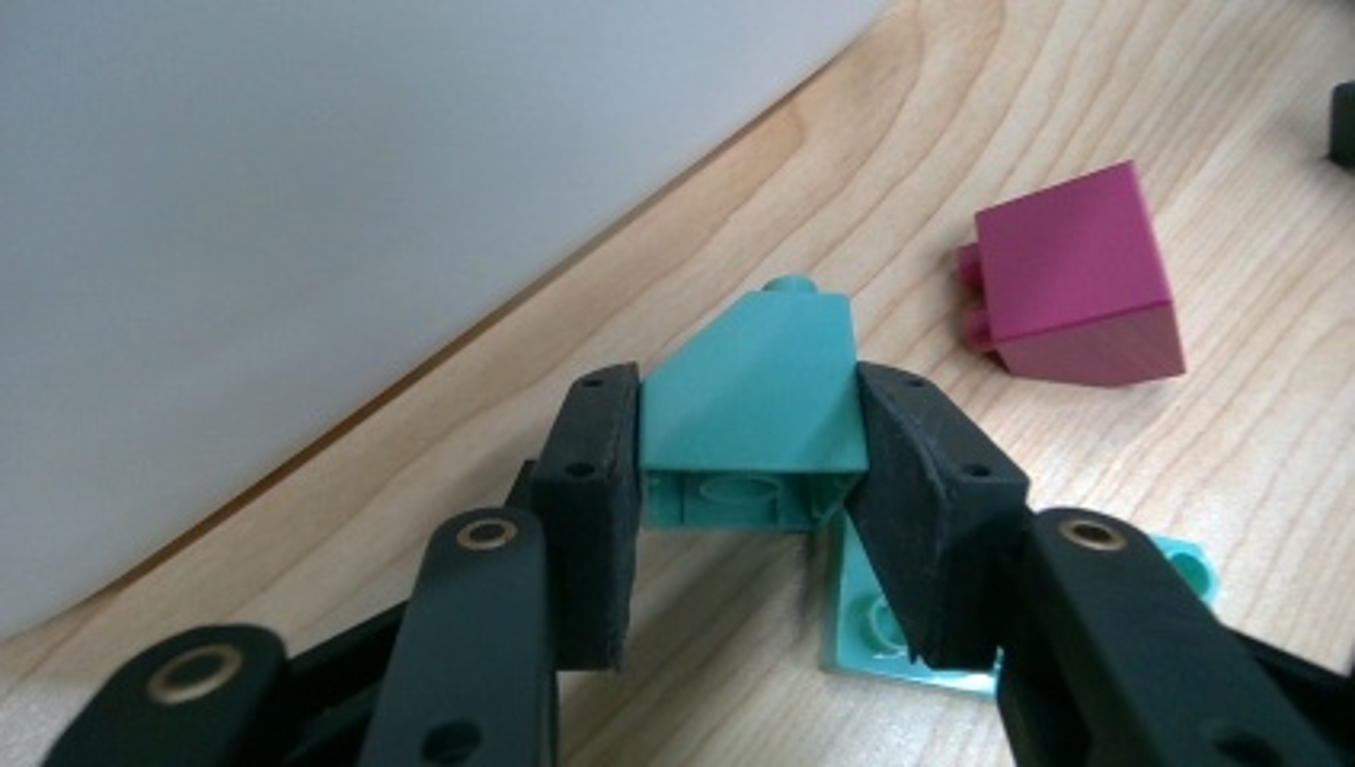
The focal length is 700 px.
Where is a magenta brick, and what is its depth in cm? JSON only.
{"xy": [1075, 317], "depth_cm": 12.3}
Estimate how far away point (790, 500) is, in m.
0.106
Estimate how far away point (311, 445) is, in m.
0.121
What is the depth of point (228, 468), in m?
0.099
